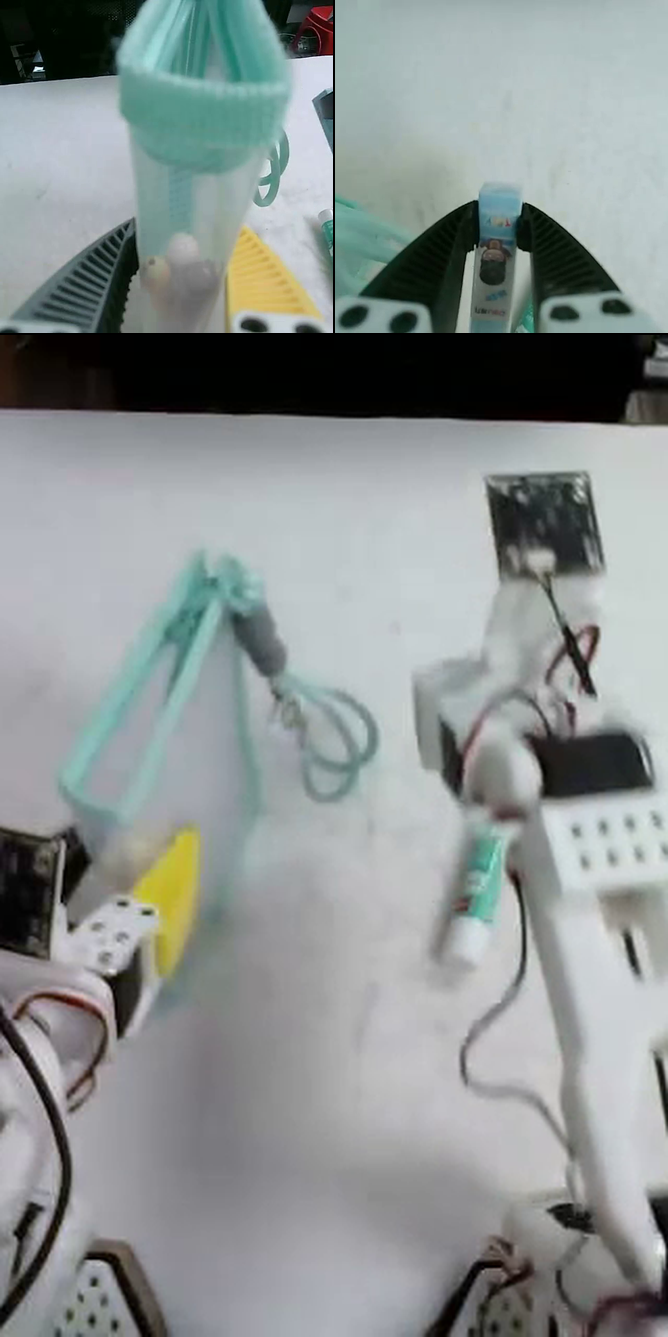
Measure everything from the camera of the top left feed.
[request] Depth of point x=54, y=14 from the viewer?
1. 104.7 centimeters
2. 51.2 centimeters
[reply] 2
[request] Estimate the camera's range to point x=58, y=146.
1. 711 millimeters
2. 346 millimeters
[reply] 2
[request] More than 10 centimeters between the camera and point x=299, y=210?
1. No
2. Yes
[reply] 2
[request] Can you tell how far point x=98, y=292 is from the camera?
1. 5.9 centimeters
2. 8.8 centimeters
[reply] 2
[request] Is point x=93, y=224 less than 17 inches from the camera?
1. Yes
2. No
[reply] 1
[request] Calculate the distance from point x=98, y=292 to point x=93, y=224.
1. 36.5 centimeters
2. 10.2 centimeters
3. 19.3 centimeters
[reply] 3
